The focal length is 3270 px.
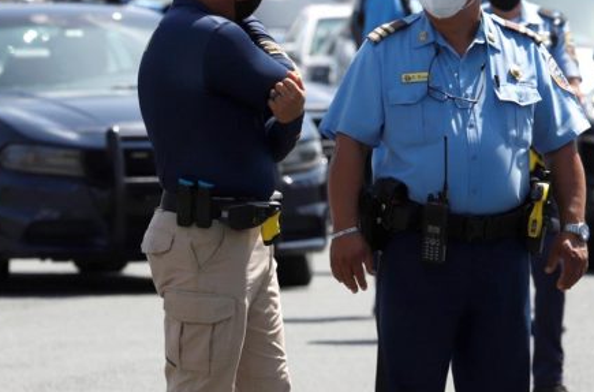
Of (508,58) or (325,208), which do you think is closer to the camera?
(508,58)

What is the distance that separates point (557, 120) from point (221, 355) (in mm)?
1114

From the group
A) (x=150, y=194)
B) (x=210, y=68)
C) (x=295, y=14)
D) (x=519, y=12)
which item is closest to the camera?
(x=210, y=68)

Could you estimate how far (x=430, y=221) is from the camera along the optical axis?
8121 mm

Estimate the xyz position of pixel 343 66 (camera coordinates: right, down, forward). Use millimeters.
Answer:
(350, -977, 24579)

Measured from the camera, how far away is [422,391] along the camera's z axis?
27.0ft

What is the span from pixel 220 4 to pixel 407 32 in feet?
1.72

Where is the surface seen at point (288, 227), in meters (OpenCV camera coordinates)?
(-0.04, 0.16, 17.07)

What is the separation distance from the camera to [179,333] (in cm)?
798

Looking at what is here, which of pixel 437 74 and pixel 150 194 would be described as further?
pixel 150 194

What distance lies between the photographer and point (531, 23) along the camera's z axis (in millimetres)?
11476

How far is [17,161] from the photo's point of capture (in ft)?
54.3

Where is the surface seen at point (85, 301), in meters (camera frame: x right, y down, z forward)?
(-1.07, 0.53, 16.53)

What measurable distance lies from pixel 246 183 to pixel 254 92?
244 mm

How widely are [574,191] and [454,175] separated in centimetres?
45

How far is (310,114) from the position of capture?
1862cm

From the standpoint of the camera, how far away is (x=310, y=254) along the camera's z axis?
2017 centimetres

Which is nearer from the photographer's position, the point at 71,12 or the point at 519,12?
the point at 519,12

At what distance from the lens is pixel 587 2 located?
79.2 feet

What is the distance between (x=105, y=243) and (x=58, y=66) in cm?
157

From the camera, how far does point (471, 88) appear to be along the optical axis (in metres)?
8.19

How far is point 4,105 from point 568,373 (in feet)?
16.5

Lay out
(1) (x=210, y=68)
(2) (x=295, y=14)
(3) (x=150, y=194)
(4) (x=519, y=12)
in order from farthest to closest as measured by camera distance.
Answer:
(2) (x=295, y=14), (3) (x=150, y=194), (4) (x=519, y=12), (1) (x=210, y=68)
